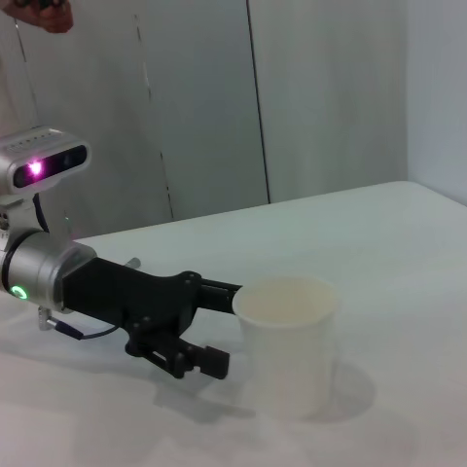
**Measured side to side, is the cup at 285,313 larger than 6 inches? Return JSON.**
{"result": false}

**Guess the length of the cup at 285,313. Measure in inches. Return JSON.**
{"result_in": 3.9}

